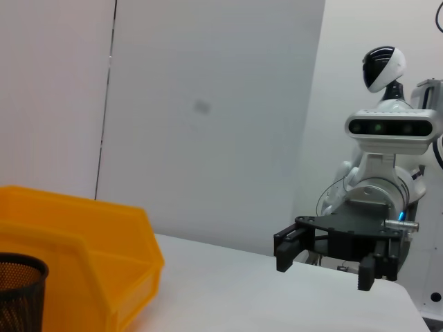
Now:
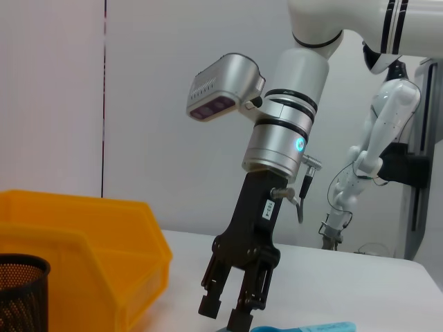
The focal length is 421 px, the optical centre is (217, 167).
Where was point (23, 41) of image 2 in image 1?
[32, 40]
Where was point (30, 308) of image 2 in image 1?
[27, 309]
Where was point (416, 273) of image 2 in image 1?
[398, 295]
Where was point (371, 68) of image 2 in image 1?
[369, 86]
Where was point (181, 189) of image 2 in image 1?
[175, 195]
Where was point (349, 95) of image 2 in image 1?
[345, 110]
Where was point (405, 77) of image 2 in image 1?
[402, 98]
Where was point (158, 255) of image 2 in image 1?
[151, 262]
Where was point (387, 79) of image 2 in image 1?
[383, 98]
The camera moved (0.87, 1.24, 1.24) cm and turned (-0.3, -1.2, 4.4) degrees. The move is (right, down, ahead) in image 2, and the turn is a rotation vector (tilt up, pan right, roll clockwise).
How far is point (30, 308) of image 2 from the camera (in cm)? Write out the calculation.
In image 1: (27, 309)
Lens distortion: small
Corrected for the turn = (27, 309) rotated by (0.3, 1.2, -4.4) degrees = (49, 319)
Shift in x = 49 - 30 = 19 px
Pixels from centre = 49 - 217 = -168 px
Depth = (focal length × move right - pixels from centre × move ahead) / shift = (421 × 0.87 - (-168) × 1.24) / 19 = (366.27 - (-208.32)) / 19 = 574.59 / 19 = 30.2 cm
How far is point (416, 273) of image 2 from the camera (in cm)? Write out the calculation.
In image 1: (398, 295)
Lens distortion: small
Corrected for the turn = (398, 295) rotated by (0.3, 1.2, -4.4) degrees = (418, 279)
Shift in y = 279 - 273 = 6 px, too small to triangulate
Estimated depth ≈ 65.8 cm
